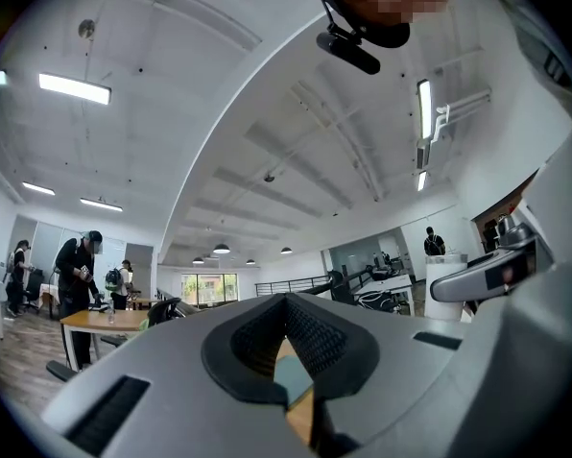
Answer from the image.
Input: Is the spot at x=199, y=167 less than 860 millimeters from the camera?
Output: No.
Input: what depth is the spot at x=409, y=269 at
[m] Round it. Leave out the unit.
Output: 4.49
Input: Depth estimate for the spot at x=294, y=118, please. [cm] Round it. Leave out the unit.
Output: 216
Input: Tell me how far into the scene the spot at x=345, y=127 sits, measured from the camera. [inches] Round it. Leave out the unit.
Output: 86
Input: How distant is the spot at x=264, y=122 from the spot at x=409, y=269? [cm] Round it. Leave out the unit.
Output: 654
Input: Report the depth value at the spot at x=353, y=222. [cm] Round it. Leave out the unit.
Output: 587
